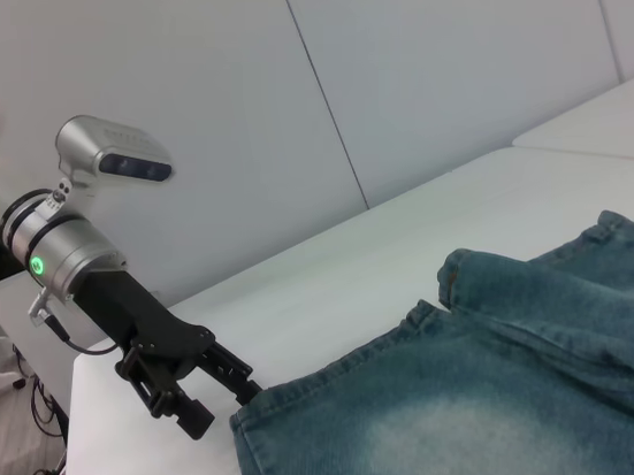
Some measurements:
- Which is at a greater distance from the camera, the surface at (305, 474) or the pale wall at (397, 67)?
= pale wall at (397, 67)
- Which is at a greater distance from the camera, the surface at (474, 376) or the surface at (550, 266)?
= surface at (550, 266)
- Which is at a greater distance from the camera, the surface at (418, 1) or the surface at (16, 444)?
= surface at (16, 444)
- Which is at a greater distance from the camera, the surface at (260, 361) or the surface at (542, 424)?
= surface at (260, 361)
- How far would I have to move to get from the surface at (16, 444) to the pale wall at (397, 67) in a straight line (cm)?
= 200.6
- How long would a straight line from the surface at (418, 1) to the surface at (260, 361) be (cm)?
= 50.5
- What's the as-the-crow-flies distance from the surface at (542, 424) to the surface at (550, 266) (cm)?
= 19.3
